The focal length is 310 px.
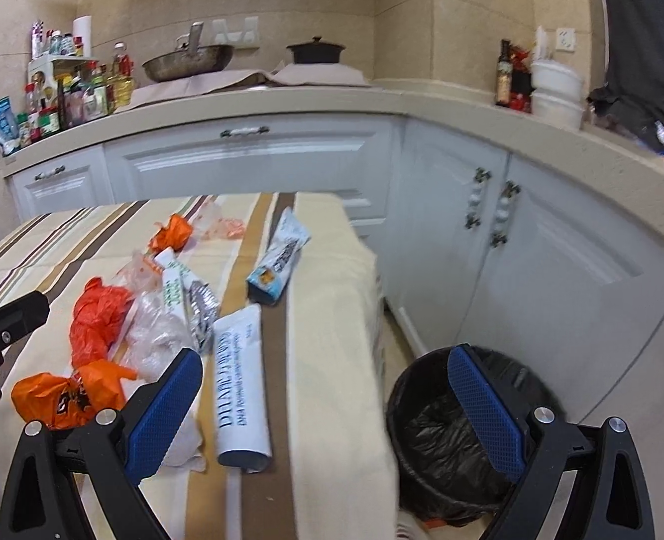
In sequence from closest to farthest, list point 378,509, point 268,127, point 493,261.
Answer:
point 378,509 → point 493,261 → point 268,127

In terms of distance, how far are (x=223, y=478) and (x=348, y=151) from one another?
0.76 metres

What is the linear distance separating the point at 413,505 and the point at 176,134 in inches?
33.81

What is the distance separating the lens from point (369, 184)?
0.83 m

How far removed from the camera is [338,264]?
319 millimetres

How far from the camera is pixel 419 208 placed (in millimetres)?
750

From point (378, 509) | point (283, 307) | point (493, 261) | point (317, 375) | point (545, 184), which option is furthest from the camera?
point (493, 261)

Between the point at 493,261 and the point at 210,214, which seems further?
the point at 493,261

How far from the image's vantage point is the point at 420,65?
0.76m

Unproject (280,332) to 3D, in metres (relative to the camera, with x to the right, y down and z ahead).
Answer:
(-0.041, 0.050, 0.237)

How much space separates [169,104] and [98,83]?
0.45 metres

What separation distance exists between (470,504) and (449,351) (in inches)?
9.65

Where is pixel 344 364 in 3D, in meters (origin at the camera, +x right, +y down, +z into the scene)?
(0.009, 0.068, 0.212)

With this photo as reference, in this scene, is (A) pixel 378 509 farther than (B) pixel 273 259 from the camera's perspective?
No

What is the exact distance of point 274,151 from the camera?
71.2 cm

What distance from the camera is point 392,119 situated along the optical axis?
2.379ft

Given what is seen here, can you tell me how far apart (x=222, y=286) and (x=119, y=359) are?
0.12 meters

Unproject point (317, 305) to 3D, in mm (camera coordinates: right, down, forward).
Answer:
(-13, 31, 265)

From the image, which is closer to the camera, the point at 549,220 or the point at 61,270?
the point at 61,270

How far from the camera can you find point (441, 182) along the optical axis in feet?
2.07

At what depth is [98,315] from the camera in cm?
18.5

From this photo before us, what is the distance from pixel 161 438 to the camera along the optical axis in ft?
0.23

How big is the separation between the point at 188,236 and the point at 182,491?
282 millimetres
